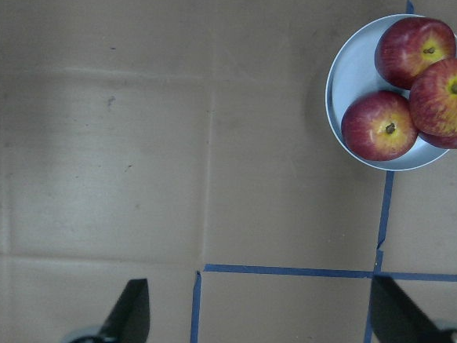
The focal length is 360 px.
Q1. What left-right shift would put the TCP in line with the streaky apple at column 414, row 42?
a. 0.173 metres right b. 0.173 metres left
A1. a

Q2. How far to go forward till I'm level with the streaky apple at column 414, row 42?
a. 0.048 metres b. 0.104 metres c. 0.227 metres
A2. c

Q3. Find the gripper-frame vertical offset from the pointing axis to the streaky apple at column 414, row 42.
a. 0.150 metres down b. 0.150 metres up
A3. b

